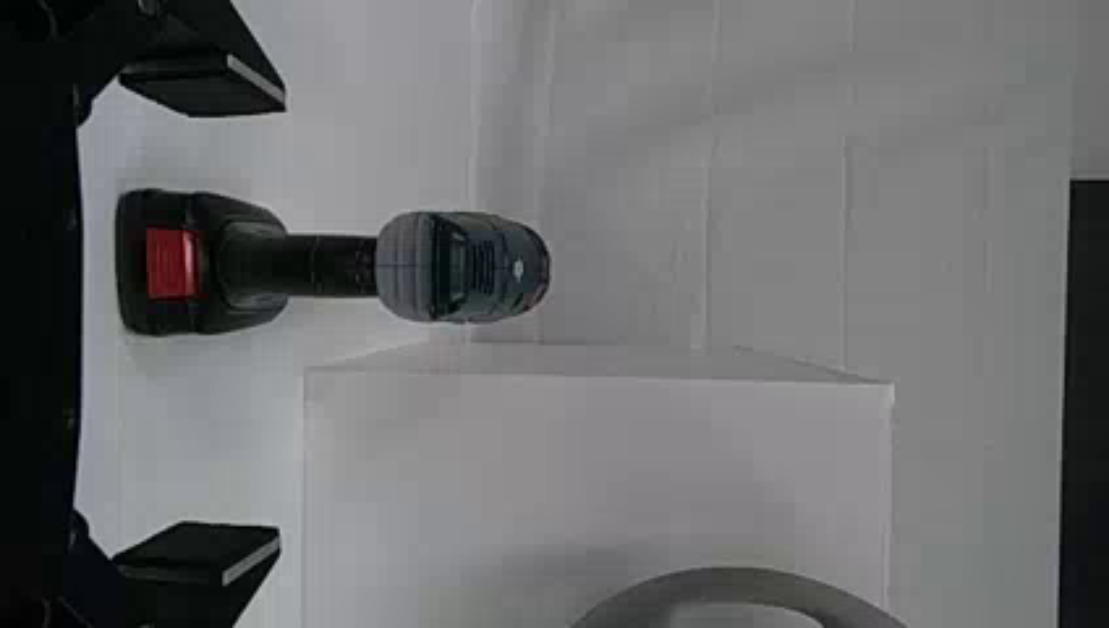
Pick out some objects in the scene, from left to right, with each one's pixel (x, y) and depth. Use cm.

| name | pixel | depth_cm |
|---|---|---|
| black cordless drill | [189, 262] | 23.2 |
| white box | [448, 485] | 39.0 |
| gray curved handle | [652, 600] | 31.3 |

